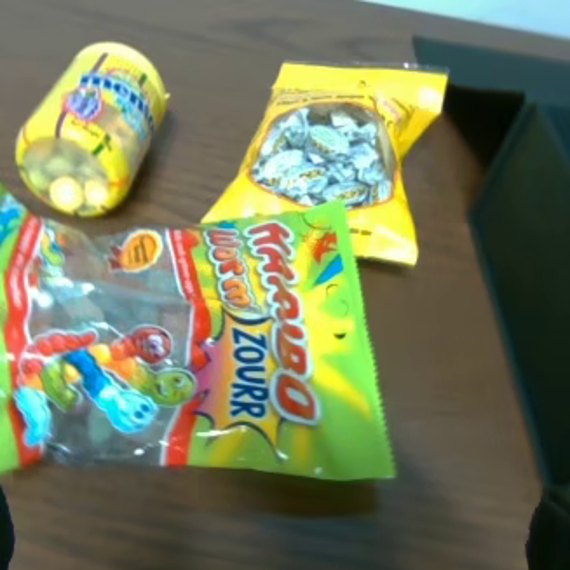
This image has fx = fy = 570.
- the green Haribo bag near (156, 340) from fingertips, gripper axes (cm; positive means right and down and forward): -4.4, 3.9, 13.1
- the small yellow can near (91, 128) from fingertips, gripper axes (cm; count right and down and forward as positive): -8.2, -3.4, 20.5
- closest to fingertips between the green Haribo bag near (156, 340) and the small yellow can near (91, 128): green Haribo bag
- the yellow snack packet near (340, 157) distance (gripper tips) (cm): 25.5
